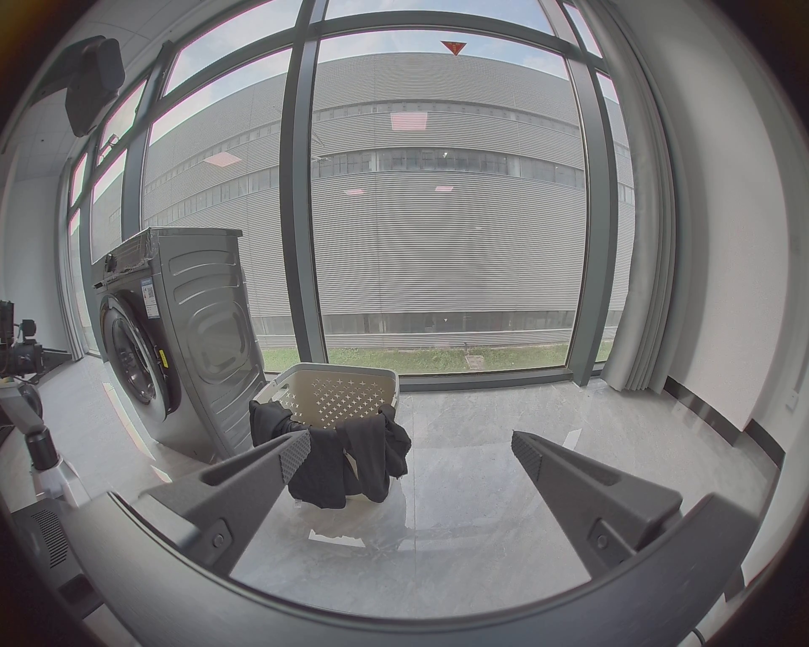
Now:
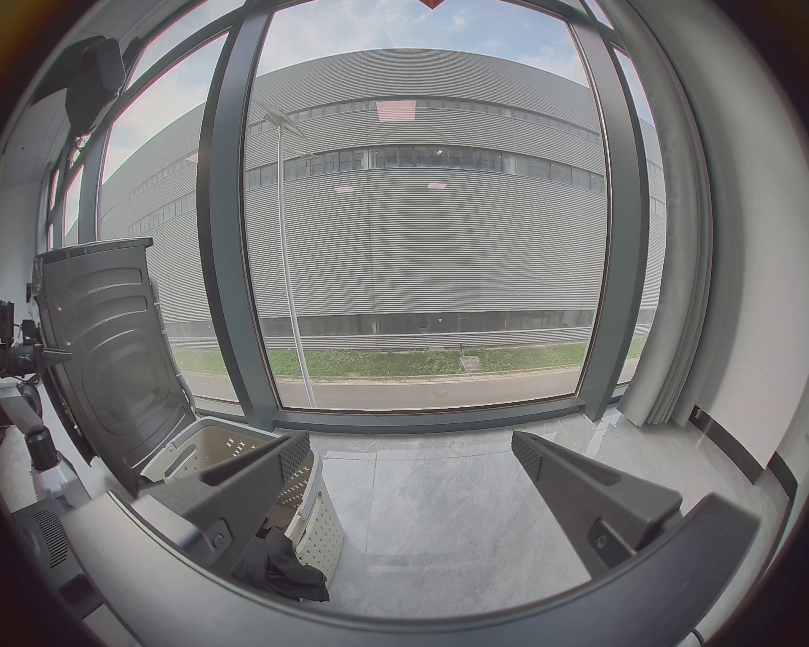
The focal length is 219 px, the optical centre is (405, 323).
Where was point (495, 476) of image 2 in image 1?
[507, 424]
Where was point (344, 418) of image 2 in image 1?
hidden
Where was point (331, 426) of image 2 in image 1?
hidden
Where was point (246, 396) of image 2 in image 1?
hidden
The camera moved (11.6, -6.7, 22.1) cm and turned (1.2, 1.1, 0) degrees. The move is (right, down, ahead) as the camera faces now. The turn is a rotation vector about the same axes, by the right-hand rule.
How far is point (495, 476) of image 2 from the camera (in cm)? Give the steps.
Same point in image 1: (507, 424)
Lens distortion: too large to triangulate
Depth ≈ 61.9 cm
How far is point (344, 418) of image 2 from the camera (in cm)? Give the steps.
Same point in image 1: hidden, so can't triangulate
Depth ≈ 88.0 cm
